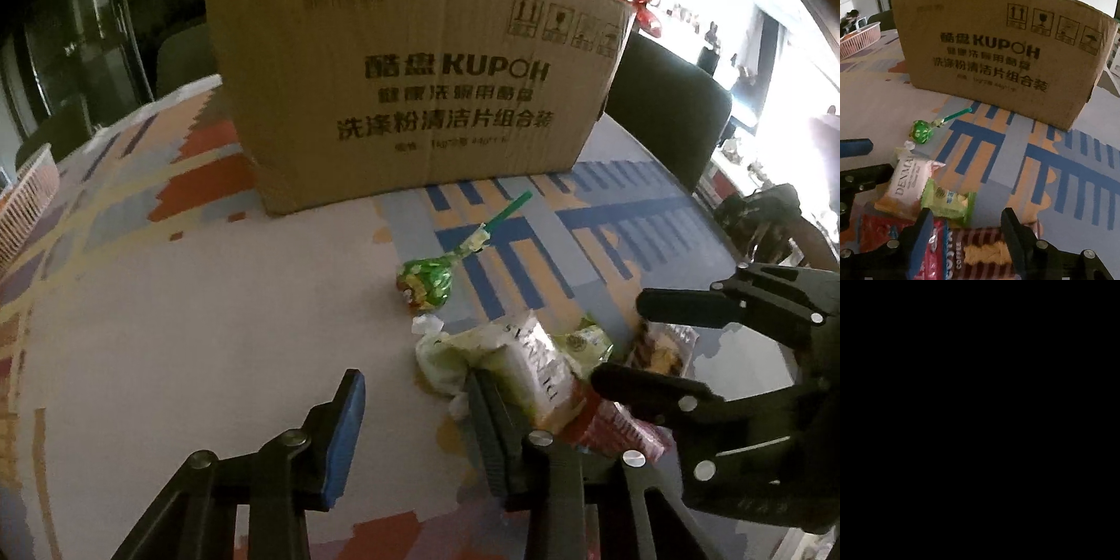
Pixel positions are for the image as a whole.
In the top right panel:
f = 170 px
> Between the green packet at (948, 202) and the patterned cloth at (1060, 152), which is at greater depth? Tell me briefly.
the patterned cloth
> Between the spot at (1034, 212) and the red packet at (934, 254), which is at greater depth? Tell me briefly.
the spot at (1034, 212)
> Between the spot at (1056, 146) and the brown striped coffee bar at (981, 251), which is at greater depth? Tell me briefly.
the spot at (1056, 146)
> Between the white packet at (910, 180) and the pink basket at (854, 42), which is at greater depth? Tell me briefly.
the pink basket
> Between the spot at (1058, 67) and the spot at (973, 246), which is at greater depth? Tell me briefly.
the spot at (1058, 67)
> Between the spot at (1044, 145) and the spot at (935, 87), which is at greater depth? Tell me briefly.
the spot at (935, 87)
